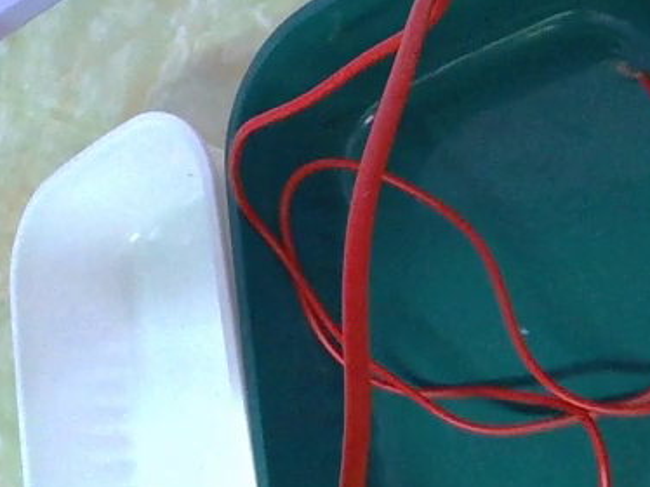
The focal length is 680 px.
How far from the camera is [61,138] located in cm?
47.5

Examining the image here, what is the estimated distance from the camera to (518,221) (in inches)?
10.01

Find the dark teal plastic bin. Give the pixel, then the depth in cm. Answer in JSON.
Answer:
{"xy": [506, 199], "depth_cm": 25.9}

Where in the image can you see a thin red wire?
(367, 233)

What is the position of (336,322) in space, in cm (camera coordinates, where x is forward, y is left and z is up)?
(28.0, -0.5, -3.3)

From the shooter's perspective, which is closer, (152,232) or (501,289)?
(501,289)

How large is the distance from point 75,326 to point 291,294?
6.55 inches

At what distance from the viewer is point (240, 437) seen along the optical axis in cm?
24.4

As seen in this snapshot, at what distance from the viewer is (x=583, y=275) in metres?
0.236

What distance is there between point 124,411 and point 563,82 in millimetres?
281

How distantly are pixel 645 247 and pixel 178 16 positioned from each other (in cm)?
29.7

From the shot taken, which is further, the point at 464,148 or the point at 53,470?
the point at 53,470

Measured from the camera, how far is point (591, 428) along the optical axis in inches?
8.84

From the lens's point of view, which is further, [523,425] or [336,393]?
[336,393]

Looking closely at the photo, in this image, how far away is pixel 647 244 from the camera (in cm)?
22.4

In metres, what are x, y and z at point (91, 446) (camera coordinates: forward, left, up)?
(0.357, 0.126, -0.109)

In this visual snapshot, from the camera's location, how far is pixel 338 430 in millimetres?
265

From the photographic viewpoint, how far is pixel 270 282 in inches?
10.30

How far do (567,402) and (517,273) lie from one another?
5.0 cm
